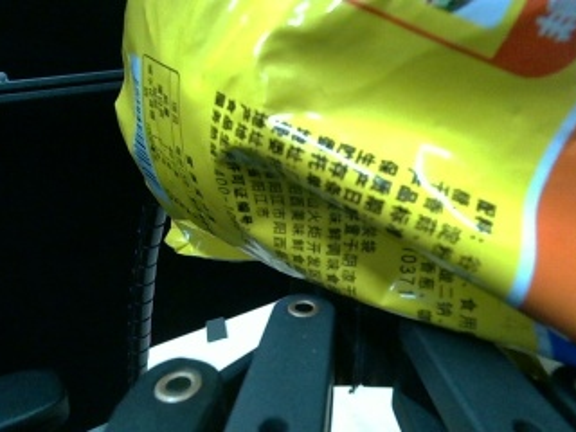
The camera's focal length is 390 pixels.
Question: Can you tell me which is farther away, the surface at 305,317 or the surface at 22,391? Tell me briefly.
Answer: It would be the surface at 22,391.

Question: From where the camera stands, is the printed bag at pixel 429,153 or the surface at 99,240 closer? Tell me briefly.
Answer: the printed bag at pixel 429,153

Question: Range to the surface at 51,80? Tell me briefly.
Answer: Somewhere near 27.4 inches.

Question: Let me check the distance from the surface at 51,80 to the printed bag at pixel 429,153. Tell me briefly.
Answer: Roughly 31.8 inches in a straight line.

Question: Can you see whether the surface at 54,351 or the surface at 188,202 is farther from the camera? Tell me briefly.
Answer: the surface at 54,351

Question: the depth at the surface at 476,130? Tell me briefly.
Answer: Around 2.0 inches.

